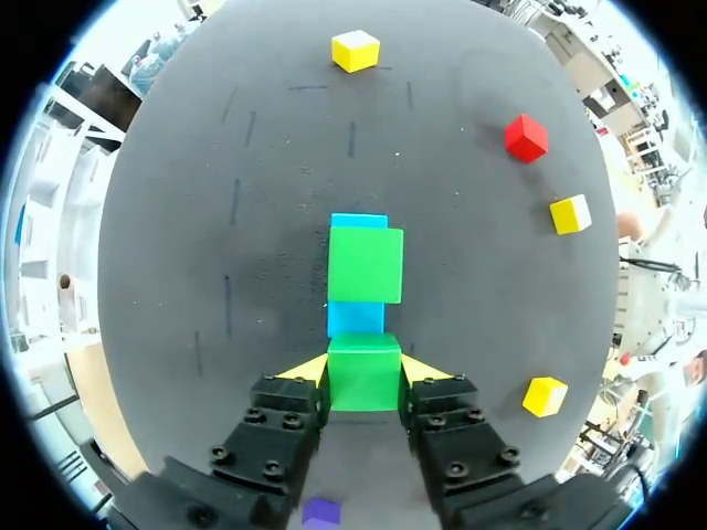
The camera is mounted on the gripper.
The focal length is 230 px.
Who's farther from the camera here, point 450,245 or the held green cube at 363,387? Point 450,245
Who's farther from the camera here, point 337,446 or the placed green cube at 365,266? Point 337,446
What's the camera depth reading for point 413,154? 6.1 inches
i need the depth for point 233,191 5.7 inches
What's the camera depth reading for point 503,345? 6.2 inches
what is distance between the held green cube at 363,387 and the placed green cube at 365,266 2.0 inches
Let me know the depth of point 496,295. 6.2 inches
